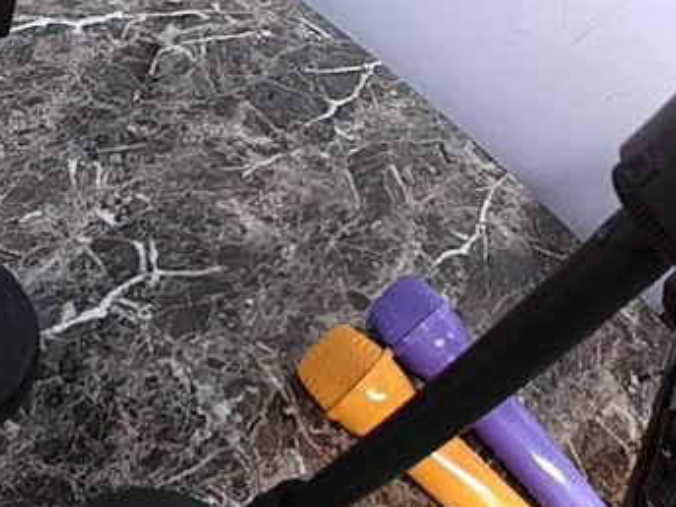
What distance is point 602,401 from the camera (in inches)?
19.58

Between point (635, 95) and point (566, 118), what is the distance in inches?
3.16

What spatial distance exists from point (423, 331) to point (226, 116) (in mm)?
229

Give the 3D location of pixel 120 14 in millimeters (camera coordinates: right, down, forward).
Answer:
(-182, -206, 531)

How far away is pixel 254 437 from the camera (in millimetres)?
340

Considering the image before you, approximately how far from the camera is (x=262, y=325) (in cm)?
39.2

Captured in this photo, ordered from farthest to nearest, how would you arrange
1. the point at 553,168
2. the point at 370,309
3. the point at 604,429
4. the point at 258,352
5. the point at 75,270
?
the point at 553,168
the point at 604,429
the point at 370,309
the point at 258,352
the point at 75,270

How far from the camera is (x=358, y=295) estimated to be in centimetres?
44.4

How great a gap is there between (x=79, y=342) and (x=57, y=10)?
31.4cm

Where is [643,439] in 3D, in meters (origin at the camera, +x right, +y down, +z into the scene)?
(0.249, 0.147, 0.494)

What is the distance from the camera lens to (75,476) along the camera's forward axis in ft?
0.920

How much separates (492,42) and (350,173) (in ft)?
0.911

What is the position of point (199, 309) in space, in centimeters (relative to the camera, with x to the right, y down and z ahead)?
(-7.9, 3.2, 37.7)

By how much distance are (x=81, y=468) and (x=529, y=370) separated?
0.245 meters

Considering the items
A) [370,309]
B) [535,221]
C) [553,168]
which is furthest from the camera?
[553,168]

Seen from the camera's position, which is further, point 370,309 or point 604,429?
point 604,429

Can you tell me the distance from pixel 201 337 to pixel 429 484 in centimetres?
14.9

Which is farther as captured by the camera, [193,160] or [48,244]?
[193,160]

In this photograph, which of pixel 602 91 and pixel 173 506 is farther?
pixel 602 91

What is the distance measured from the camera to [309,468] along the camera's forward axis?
344mm

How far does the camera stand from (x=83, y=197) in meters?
0.387

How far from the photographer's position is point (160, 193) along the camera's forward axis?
41.9cm

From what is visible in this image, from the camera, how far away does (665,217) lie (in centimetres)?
8.0
